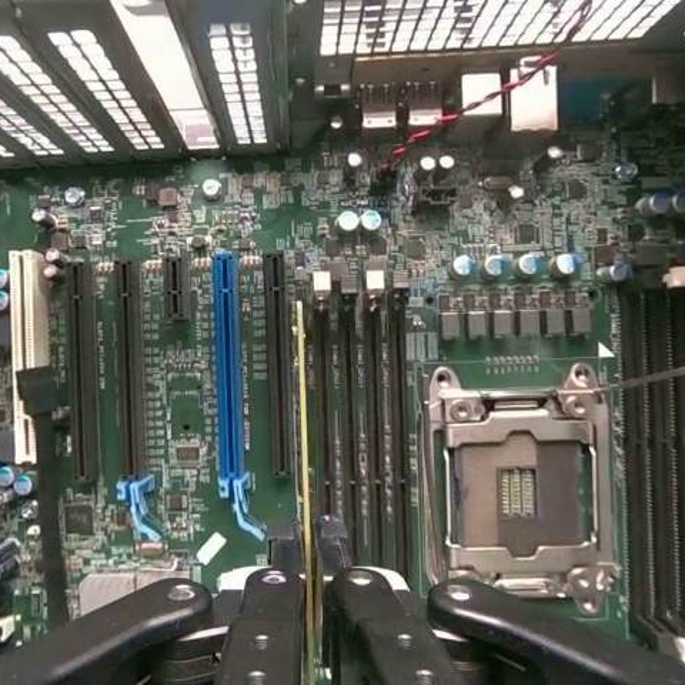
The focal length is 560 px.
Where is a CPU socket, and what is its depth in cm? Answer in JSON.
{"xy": [517, 485], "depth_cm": 22.7}
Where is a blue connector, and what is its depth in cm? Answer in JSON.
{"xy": [224, 373], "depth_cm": 22.5}
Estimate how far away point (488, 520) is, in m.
0.23
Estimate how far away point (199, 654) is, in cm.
9.5
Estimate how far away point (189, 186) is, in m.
0.23
